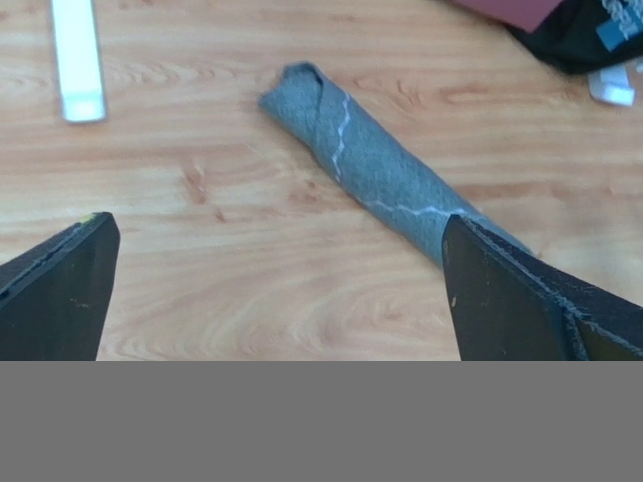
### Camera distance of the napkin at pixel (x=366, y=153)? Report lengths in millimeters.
477 millimeters

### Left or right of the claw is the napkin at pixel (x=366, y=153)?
Right

